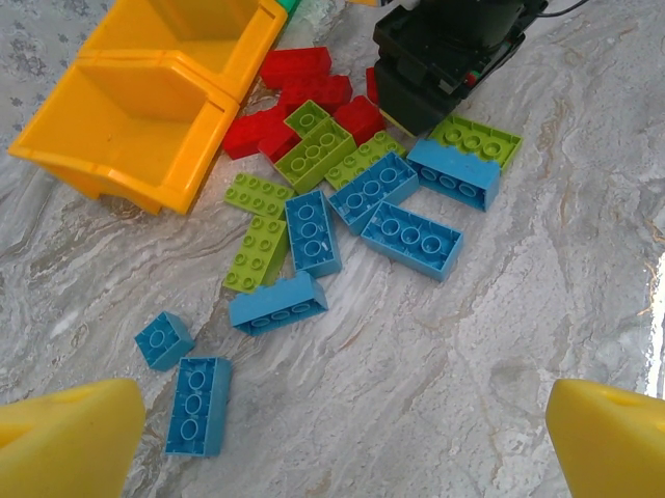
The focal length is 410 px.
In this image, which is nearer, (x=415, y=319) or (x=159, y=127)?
(x=415, y=319)

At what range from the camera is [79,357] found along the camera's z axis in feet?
1.152

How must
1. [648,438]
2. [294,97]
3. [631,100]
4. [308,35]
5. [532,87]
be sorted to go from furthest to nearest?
[308,35] > [294,97] > [532,87] > [631,100] > [648,438]

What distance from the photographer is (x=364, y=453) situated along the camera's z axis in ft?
0.833

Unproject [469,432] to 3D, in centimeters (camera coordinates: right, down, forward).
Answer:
(7.9, 10.9, 24.2)

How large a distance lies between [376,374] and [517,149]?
194 millimetres

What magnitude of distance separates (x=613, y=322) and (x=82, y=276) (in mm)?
438

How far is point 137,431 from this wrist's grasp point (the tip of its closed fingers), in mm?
48

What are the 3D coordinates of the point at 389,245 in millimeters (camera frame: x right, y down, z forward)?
(37, -3, 295)

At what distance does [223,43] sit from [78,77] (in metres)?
0.160

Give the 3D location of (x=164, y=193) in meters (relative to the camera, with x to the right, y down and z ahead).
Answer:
(-0.145, -0.047, 0.341)

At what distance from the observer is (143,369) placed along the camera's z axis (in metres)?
0.327

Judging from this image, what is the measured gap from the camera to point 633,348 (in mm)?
235

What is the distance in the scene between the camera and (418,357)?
26.8 centimetres

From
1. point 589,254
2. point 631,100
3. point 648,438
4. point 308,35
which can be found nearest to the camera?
point 648,438

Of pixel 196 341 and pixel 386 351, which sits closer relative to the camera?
pixel 386 351

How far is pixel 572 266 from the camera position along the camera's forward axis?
26.3 cm

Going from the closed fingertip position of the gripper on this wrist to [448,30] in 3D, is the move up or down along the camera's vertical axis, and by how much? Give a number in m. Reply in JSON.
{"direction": "up", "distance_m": 0.163}

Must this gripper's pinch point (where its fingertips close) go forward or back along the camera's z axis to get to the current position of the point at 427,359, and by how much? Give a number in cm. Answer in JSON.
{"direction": "forward", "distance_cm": 17.3}

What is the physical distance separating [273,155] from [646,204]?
10.76 inches

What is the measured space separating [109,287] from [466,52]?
0.351 m

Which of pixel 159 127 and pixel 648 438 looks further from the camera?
pixel 159 127

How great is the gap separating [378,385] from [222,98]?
0.934 feet

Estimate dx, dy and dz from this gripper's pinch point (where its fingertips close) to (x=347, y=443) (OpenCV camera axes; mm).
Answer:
(5, 89, 166)

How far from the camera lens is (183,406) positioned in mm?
284

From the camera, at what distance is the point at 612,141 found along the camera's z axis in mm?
289

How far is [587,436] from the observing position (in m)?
0.079
